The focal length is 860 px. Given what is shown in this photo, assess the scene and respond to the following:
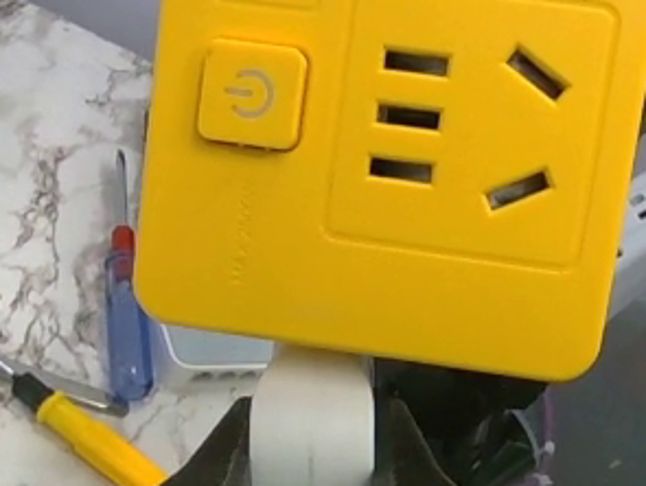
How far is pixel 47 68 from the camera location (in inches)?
25.29

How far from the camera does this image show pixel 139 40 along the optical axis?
734 millimetres

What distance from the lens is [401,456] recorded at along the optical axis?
0.112m

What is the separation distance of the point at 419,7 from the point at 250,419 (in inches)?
2.15

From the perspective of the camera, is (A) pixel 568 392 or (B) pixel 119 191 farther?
(A) pixel 568 392

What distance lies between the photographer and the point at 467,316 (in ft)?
0.332

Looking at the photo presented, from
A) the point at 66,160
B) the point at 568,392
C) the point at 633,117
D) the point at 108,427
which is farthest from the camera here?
the point at 568,392

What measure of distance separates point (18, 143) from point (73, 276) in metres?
0.112

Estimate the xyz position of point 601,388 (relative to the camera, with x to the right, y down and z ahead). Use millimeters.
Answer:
(241, 126, 725)

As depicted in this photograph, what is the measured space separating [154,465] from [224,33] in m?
0.370

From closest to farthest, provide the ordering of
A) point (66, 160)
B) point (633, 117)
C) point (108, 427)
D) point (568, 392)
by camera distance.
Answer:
point (633, 117) → point (108, 427) → point (66, 160) → point (568, 392)

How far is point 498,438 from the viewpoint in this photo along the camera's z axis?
0.582m

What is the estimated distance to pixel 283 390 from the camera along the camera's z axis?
4.38 inches

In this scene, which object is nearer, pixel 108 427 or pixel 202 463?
pixel 202 463

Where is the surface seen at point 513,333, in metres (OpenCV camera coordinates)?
(0.023, 0.011, 0.100)

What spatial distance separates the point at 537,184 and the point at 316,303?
30 millimetres

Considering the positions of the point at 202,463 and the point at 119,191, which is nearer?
the point at 202,463

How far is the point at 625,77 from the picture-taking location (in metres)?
0.097

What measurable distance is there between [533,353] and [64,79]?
599mm

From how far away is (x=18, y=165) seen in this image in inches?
22.10

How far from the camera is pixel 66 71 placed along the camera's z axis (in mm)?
653

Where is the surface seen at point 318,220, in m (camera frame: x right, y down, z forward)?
(0.000, -0.003, 0.104)

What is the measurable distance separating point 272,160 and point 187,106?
0.041 ft
